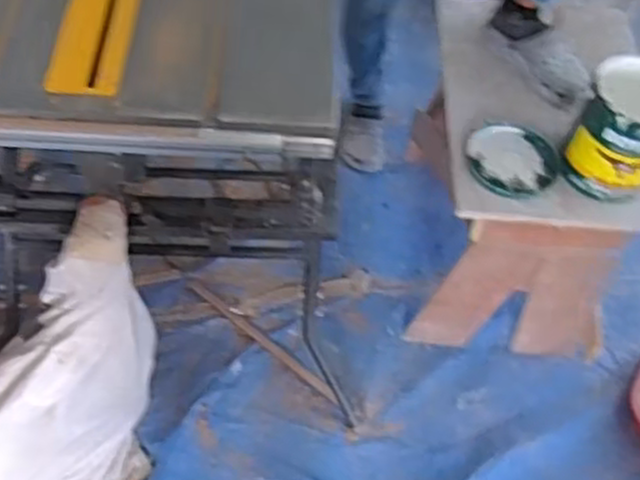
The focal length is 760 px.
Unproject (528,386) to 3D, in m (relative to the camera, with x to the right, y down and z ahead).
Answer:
(0.462, 0.325, 1.725)

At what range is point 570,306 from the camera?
166.0 centimetres

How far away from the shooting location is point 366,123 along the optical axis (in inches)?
85.83

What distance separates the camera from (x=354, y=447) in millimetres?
1654

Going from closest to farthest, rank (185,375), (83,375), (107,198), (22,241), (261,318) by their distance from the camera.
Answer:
1. (107,198)
2. (83,375)
3. (22,241)
4. (185,375)
5. (261,318)

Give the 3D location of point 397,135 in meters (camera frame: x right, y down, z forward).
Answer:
(0.222, -0.300, 2.179)

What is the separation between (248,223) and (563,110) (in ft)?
2.36

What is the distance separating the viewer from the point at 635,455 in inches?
65.45

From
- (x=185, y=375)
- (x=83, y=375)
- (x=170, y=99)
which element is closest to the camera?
(x=170, y=99)

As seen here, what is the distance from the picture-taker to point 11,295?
1.52 meters

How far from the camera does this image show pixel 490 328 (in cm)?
180.2

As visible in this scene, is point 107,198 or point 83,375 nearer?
point 107,198

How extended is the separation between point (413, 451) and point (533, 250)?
0.50 m

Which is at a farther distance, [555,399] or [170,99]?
[555,399]

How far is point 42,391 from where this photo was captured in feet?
4.22

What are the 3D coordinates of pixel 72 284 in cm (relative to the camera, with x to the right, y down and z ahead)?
(-38.9, 7.0, 118.8)

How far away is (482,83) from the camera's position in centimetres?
164.4

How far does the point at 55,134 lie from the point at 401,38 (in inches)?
61.22

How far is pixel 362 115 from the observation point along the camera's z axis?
219.2cm

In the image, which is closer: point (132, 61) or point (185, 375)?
point (132, 61)

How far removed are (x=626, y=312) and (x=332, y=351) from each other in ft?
2.52

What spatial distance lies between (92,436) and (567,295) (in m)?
0.99

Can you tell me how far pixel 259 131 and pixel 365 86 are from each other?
1149mm
